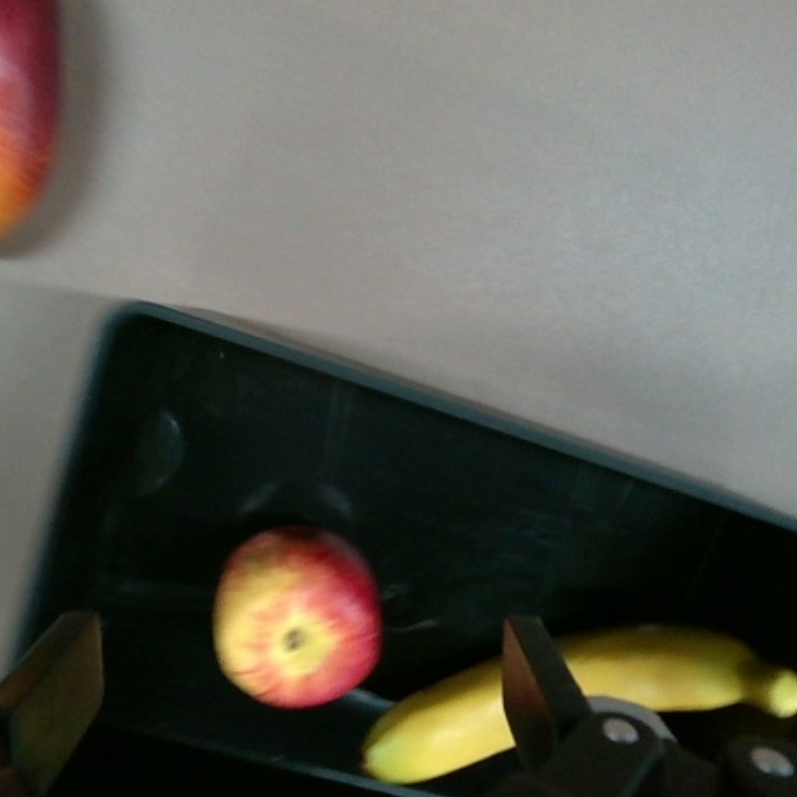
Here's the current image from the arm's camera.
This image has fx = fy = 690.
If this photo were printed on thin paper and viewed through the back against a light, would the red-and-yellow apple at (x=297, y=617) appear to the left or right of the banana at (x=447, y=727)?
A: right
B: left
A

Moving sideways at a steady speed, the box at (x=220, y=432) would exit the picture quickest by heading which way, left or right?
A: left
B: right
A

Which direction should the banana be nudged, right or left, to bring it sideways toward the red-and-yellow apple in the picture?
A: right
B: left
B

